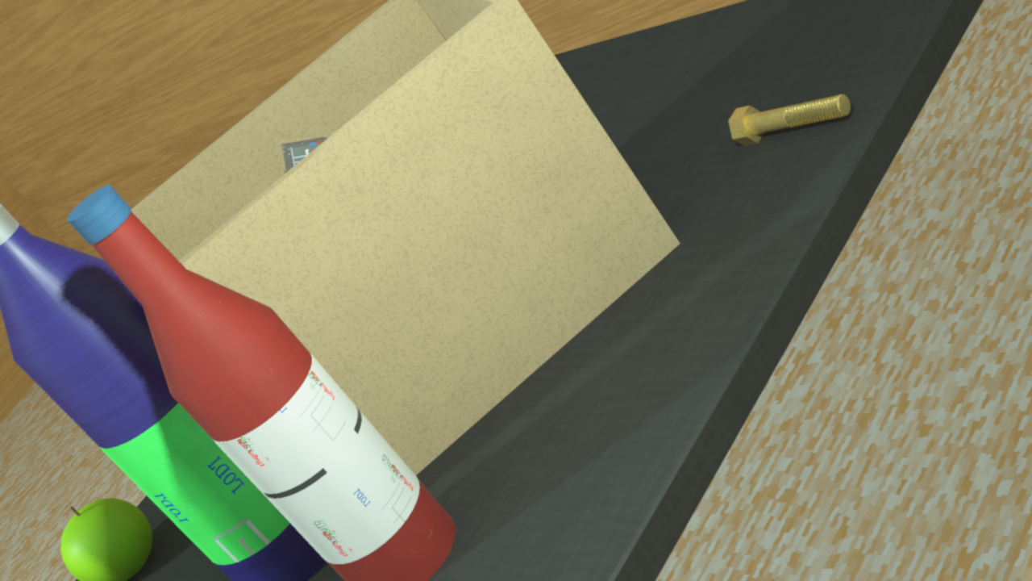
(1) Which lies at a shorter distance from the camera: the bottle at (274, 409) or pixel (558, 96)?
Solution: The bottle at (274, 409).
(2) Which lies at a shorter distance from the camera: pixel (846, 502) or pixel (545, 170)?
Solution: Pixel (545, 170).
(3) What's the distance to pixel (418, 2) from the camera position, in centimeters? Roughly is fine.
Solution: 108 cm.
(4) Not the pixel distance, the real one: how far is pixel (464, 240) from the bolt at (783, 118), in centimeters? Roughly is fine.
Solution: 26 cm.
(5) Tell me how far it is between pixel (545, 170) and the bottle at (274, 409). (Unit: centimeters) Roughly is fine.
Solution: 26 cm.
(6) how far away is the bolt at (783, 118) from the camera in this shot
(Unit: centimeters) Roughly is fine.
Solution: 103 cm.
